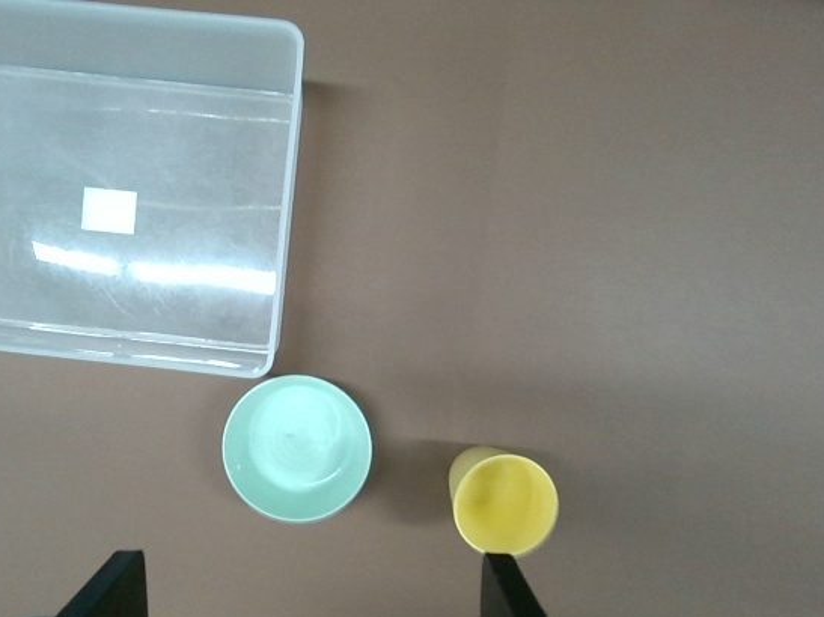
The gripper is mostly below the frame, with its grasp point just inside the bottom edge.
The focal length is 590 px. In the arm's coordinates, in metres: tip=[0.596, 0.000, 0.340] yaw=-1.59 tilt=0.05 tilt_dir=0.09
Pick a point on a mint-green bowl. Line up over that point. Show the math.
Mint-green bowl: pixel (296, 444)
Spot straight below the gripper: (340, 424)
Error right in the image ≈ -0.040 m
Error up in the image ≈ -0.018 m
Image right, in the arm's axes = (cos(yaw), sin(yaw)) = (cos(-1.59), sin(-1.59)) = (-0.019, -1.000)
Image up, in the arm's axes = (-sin(yaw), cos(yaw)) = (1.000, -0.019)
Move = error right × image right + error up × image up = -0.040 × (-0.019, -1.000) + (-0.018) × (1.000, -0.019) = (-0.017, 0.040) m
Target = tip + move = (0.596, 0.000) + (-0.017, 0.040) = (0.579, 0.040) m
Length of the move = √((-0.017)² + 0.040²) = 0.043 m
Lined up already (within 0.02 m)? 0.043 ≥ 0.02, so no
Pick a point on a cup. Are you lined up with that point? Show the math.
Cup: pixel (503, 495)
Spot straight below the gripper: (340, 424)
Error right in the image ≈ 0.137 m
Error up in the image ≈ -0.062 m
Image right, in the arm's axes = (cos(yaw), sin(yaw)) = (cos(-1.59), sin(-1.59)) = (-0.019, -1.000)
Image up, in the arm's axes = (-sin(yaw), cos(yaw)) = (1.000, -0.019)
Move = error right × image right + error up × image up = 0.137 × (-0.019, -1.000) + (-0.062) × (1.000, -0.019) = (-0.065, -0.136) m
Target = tip + move = (0.596, 0.000) + (-0.065, -0.136) = (0.531, -0.136) m
Length of the move = √((-0.065)² + (-0.136)²) = 0.151 m
Lined up (within 0.02 m)? 0.151 ≥ 0.02, so no
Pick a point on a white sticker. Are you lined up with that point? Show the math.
White sticker: pixel (109, 209)
Spot straight below the gripper: (340, 424)
Error right in the image ≈ -0.196 m
Error up in the image ≈ 0.187 m
Image right, in the arm's axes = (cos(yaw), sin(yaw)) = (cos(-1.59), sin(-1.59)) = (-0.019, -1.000)
Image up, in the arm's axes = (-sin(yaw), cos(yaw)) = (1.000, -0.019)
Move = error right × image right + error up × image up = -0.196 × (-0.019, -1.000) + 0.187 × (1.000, -0.019) = (0.191, 0.192) m
Target = tip + move = (0.596, 0.000) + (0.191, 0.192) = (0.787, 0.192) m
Length of the move = √(0.191² + 0.192²) = 0.271 m
Lined up (within 0.02 m)? 0.271 ≥ 0.02, so no
